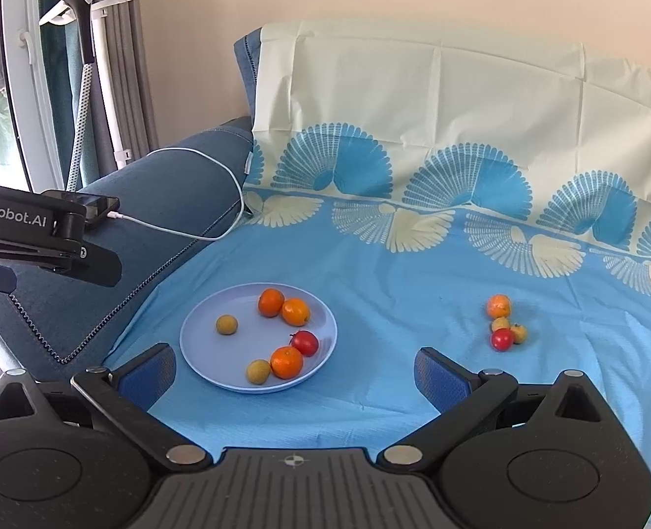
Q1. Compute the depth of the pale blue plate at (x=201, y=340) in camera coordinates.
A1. 43.2 cm

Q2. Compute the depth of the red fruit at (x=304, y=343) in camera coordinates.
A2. 42.1 cm

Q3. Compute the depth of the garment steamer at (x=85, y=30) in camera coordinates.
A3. 58.9 cm

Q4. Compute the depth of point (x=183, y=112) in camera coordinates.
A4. 100.1 cm

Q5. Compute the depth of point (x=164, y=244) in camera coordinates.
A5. 51.8 cm

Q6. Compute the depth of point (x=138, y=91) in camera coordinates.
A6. 92.6 cm

